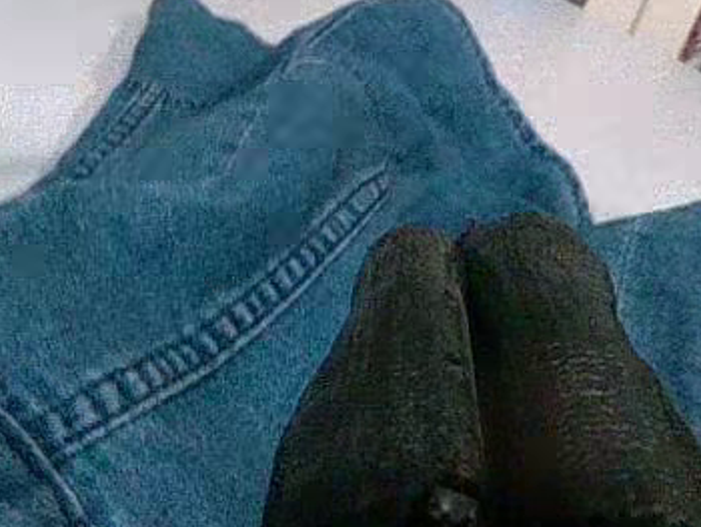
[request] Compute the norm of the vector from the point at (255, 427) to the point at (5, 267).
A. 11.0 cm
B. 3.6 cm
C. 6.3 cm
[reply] C
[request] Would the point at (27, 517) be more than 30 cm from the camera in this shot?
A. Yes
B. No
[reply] B
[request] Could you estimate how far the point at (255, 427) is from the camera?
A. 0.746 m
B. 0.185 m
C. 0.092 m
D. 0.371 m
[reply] B
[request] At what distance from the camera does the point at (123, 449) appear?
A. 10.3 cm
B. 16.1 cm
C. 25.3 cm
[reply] B
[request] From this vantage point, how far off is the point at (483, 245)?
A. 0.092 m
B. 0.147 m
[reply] A
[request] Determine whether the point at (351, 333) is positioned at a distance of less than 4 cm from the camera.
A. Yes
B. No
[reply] B
